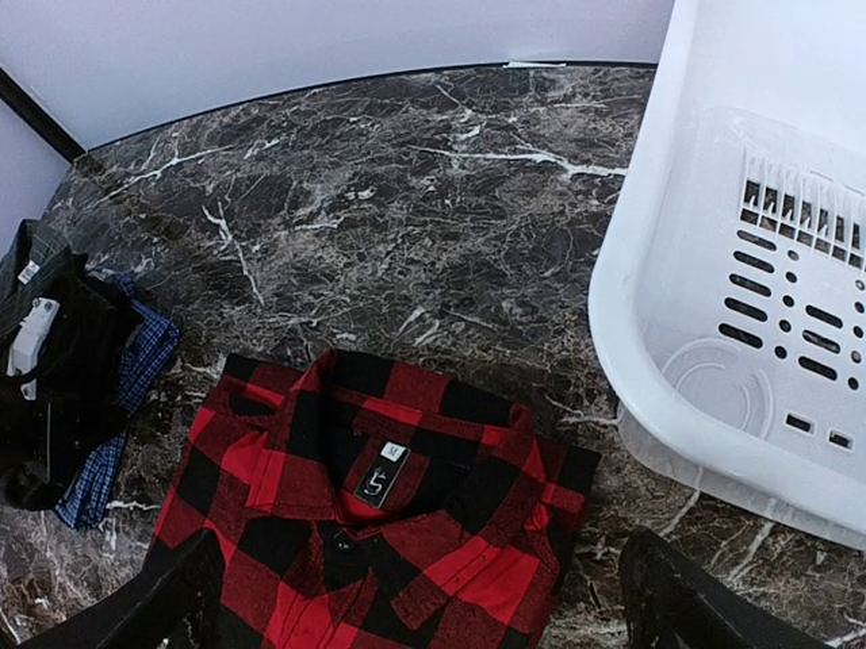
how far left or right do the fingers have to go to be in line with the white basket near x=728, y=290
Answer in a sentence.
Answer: The arm's lateral step to align the jaws with the white basket near x=728, y=290 is 18.7 cm right.
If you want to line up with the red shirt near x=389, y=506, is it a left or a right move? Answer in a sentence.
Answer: Aligning the TCP with the red shirt near x=389, y=506 requires a shift to the left.
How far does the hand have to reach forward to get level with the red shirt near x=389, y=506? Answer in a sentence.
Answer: The red shirt near x=389, y=506 lies ahead of the gripper tips, along the gripper axis, by 10.8 cm.
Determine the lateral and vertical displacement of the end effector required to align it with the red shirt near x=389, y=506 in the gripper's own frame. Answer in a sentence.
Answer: To line the gripper up with the red shirt near x=389, y=506 in its own frame, it should move 1.8 cm left and 10.1 cm down.
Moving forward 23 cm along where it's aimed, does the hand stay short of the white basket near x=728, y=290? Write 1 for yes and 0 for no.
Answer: 0
